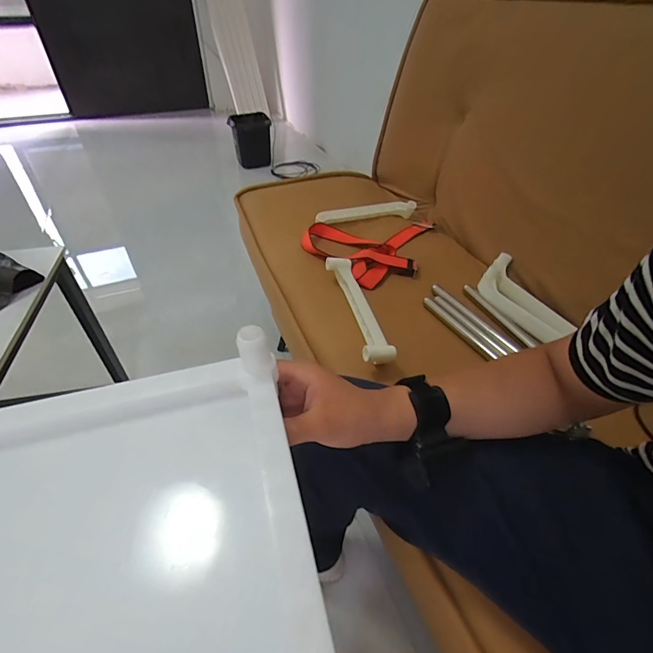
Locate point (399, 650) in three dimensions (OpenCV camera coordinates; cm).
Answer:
(12.7, 56.3, 66.2)

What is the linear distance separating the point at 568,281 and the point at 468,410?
629 mm

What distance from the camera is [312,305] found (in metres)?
0.783

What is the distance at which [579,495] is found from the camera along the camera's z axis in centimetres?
36.8

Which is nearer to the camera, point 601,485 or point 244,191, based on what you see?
point 601,485

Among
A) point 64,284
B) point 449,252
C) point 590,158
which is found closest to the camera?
point 590,158

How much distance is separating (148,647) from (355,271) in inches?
28.30

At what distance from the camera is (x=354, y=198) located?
1.210m

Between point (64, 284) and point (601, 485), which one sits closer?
point (601, 485)

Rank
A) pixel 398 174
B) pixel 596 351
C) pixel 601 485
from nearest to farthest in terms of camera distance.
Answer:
pixel 596 351 < pixel 601 485 < pixel 398 174

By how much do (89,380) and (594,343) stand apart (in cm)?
123.8

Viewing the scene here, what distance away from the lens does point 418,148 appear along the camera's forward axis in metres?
1.424

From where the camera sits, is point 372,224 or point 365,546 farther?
point 372,224

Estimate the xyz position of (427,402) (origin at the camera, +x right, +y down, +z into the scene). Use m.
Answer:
(0.094, 0.071, 0.355)

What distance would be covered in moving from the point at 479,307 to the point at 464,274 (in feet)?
0.394

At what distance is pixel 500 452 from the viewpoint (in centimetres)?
38.7

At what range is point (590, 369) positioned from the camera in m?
0.345

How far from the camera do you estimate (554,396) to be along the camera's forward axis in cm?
37.2

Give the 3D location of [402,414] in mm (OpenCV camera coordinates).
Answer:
(67, 78, 336)

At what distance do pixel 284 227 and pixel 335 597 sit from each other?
840 millimetres

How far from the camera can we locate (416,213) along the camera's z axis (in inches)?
44.96

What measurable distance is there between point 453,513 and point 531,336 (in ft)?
1.581

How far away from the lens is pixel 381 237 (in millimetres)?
1092
